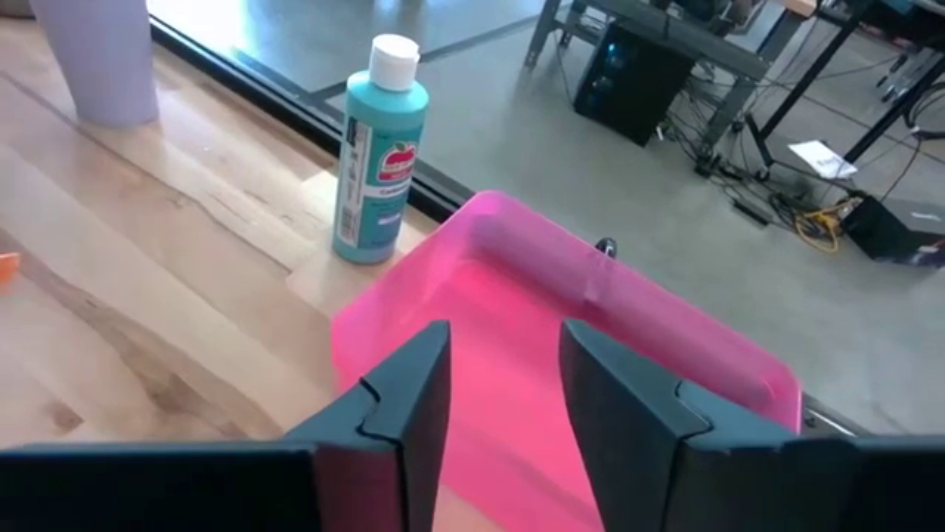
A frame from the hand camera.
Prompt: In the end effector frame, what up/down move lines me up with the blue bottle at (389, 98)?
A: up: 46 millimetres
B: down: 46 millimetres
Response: A

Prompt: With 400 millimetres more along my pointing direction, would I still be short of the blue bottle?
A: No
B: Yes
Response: A

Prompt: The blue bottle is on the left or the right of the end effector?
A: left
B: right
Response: A

